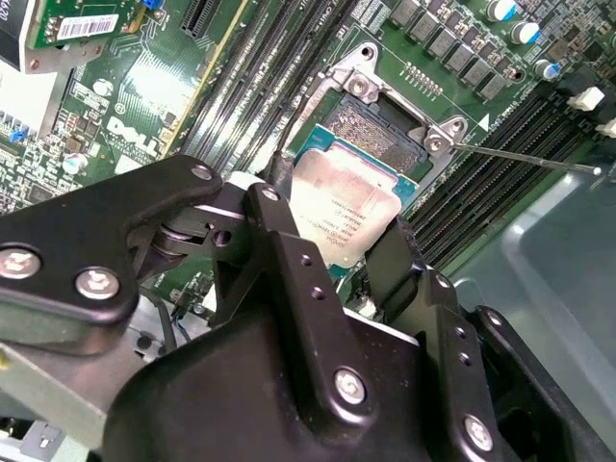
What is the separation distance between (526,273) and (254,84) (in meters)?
0.161

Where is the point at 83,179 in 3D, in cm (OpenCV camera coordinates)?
(-12.2, -2.6, 20.6)

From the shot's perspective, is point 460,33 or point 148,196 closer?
point 148,196

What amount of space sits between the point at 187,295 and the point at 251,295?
169 mm

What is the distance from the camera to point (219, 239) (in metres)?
0.110

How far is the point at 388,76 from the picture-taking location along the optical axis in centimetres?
17.4

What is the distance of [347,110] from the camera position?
179 millimetres

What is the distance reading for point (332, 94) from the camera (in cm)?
17.8

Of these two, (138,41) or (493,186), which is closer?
(138,41)

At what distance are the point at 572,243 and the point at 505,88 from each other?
0.079 meters

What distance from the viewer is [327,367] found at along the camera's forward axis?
0.064m

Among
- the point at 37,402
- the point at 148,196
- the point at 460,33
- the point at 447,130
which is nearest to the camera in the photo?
the point at 37,402

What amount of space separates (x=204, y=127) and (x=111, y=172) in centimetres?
6.1

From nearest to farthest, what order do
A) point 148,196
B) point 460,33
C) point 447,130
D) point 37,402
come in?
point 37,402, point 148,196, point 460,33, point 447,130

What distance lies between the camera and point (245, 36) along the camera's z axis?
164mm

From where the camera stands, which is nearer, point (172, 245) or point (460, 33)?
point (172, 245)

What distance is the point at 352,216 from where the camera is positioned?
0.492 feet

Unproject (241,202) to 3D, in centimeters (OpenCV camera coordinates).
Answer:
(-2.0, -0.8, 11.4)

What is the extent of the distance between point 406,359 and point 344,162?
7.8 cm

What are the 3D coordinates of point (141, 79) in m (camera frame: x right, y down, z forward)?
(-0.078, -0.070, 0.178)

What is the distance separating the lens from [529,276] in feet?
0.607

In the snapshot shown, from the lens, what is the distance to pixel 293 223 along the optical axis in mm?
106

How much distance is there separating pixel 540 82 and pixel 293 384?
0.584ft
